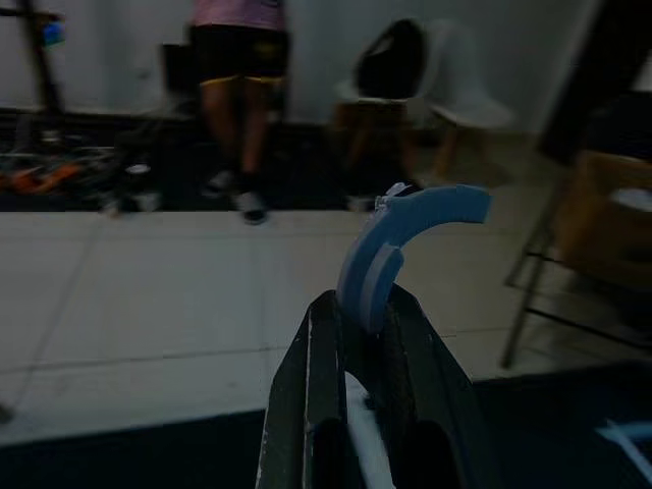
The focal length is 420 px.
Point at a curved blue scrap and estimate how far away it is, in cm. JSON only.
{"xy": [374, 259], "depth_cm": 8.4}
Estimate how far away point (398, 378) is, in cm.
7.3
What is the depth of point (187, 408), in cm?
95.3
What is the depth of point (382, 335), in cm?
8.3
